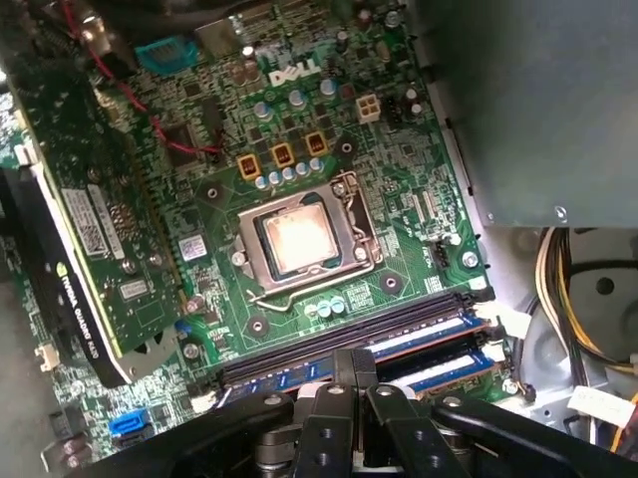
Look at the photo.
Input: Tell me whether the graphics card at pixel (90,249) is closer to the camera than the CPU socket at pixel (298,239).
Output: Yes
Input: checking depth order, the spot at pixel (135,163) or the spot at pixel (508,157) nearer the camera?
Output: The spot at pixel (508,157) is closer to the camera.
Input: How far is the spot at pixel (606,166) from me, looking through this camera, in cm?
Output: 11.2 cm, roughly.
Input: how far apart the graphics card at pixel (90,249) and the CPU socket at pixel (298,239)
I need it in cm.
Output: Looks like 9.5 cm.
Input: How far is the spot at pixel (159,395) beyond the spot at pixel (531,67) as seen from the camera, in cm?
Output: 8.5 cm behind.
